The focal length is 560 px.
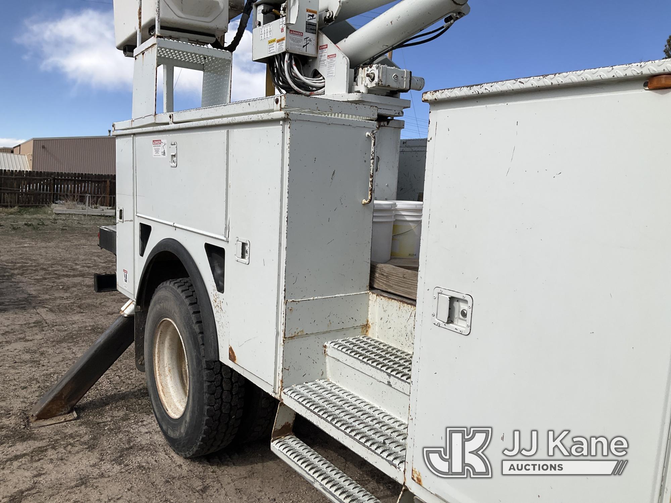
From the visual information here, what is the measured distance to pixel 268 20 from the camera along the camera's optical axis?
4.11m

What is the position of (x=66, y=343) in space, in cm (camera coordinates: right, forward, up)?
(-272, 563, -93)

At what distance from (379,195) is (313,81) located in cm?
99

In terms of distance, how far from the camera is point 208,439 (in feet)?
10.0

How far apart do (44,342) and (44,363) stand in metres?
0.68

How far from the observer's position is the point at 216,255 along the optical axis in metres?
2.94

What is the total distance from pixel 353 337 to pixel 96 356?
2.47 metres

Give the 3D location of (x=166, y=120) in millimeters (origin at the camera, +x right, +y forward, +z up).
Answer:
(-1035, 3402, 801)

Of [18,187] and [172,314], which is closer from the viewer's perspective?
[172,314]

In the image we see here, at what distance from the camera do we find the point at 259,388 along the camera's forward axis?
3121 millimetres

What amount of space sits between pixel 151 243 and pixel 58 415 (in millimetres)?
1479

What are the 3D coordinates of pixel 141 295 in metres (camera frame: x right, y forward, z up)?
(-1.37, 3.92, -0.31)

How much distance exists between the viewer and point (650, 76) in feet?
3.94

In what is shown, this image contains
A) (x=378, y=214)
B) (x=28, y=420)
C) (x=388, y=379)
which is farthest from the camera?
(x=28, y=420)

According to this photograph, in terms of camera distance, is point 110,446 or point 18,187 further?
point 18,187

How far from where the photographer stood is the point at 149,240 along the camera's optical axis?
12.3 feet

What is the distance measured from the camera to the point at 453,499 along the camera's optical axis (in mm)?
1602

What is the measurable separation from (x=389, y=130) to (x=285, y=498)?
7.28 ft

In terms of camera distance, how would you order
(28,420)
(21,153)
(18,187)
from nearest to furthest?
(28,420), (18,187), (21,153)

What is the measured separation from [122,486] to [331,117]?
2.36 meters

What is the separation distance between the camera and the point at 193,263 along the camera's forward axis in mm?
3096

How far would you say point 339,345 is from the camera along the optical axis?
8.14 feet

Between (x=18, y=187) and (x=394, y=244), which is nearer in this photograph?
(x=394, y=244)
